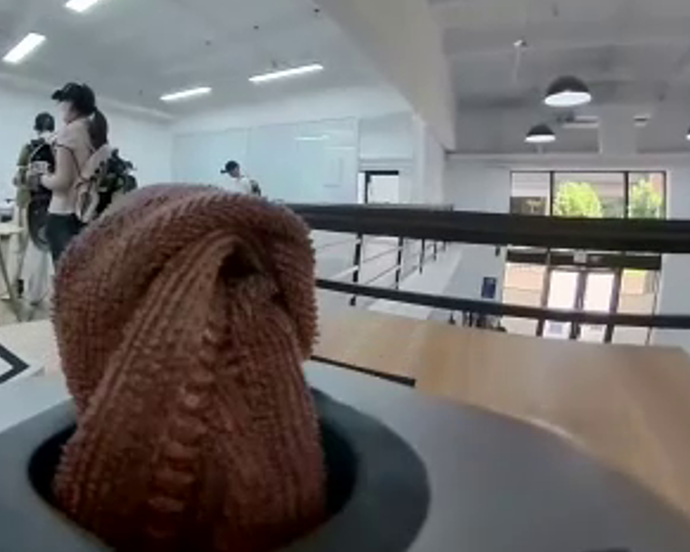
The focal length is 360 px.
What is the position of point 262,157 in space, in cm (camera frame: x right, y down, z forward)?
(-144.4, -215.1, 628.4)

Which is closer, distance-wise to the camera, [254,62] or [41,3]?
[41,3]

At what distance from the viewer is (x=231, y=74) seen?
6.003 m

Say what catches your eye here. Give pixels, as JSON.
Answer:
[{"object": "cloth", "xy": [193, 368]}]

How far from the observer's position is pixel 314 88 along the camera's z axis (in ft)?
20.428

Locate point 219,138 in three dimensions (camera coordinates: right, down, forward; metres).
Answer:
(-2.283, -2.577, 6.191)

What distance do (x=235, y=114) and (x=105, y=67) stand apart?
289.2 cm

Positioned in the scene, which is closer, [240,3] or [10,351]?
[10,351]

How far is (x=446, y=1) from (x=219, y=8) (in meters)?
3.156

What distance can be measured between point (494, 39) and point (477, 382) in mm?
6178

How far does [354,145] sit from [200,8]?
3566 mm

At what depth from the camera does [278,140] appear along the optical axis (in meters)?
6.252

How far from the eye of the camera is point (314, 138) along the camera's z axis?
628.3 cm

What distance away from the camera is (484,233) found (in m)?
0.982

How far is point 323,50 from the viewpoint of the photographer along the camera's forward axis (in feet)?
18.309

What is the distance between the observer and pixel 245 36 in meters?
4.839

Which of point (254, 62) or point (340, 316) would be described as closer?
point (340, 316)

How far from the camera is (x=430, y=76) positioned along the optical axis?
453.3 centimetres
